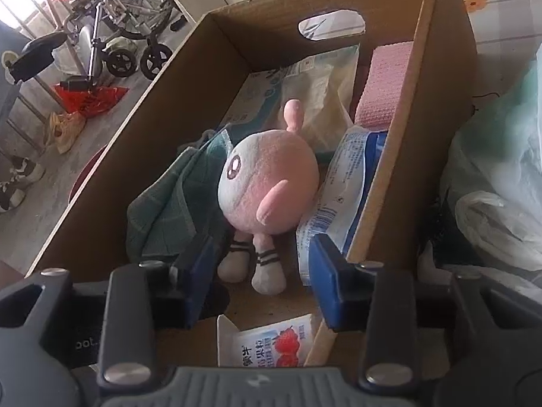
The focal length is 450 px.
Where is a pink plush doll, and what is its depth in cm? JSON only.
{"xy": [270, 173], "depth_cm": 32.6}
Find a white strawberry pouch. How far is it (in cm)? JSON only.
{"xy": [283, 344], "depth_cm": 24.1}
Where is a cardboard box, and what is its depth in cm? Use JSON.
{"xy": [208, 73], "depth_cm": 50.5}
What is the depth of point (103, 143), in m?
1.983
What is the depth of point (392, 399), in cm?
5.1
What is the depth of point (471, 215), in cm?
21.0
